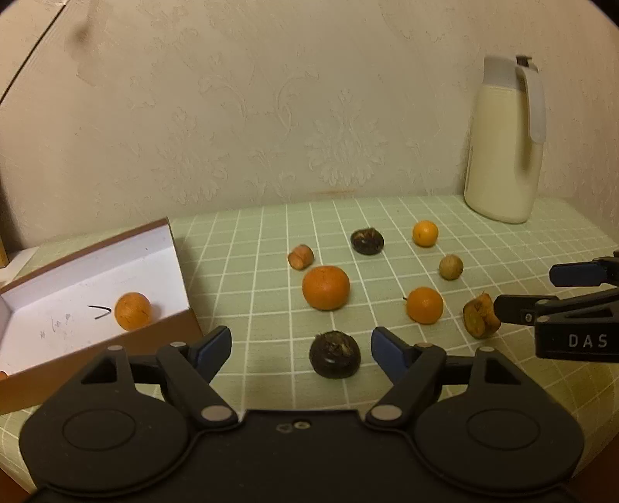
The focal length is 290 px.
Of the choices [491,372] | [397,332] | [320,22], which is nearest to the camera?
[491,372]

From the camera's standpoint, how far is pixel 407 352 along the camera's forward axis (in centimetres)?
10.3

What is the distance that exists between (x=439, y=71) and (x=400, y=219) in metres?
0.278

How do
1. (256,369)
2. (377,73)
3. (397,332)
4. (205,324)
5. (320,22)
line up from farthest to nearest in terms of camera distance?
(377,73)
(320,22)
(205,324)
(397,332)
(256,369)

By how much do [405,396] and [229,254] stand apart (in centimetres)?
32.0

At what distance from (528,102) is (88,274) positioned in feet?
2.144

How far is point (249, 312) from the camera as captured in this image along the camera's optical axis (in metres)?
0.271

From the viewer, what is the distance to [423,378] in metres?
0.075

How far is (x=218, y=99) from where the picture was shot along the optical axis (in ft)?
1.270

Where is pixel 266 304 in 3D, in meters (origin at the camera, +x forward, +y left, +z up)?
(0.280, 0.037, -0.041)

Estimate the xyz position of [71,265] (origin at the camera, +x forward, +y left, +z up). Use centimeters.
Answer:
(31.1, 33.1, -0.4)

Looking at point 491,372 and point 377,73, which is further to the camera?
point 377,73

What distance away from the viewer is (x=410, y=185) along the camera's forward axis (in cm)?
48.9

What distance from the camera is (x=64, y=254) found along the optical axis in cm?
39.7

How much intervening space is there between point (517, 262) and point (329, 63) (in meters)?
0.394

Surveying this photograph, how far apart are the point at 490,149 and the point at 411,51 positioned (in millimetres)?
204

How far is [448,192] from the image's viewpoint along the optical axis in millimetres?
499

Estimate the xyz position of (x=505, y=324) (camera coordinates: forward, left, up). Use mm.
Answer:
(225, -194, -60)

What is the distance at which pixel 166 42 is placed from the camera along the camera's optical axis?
318 mm

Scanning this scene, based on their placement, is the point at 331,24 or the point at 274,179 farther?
the point at 274,179

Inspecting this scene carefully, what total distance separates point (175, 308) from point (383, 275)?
0.734 ft

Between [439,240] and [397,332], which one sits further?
[439,240]

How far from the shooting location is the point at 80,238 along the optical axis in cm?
43.1
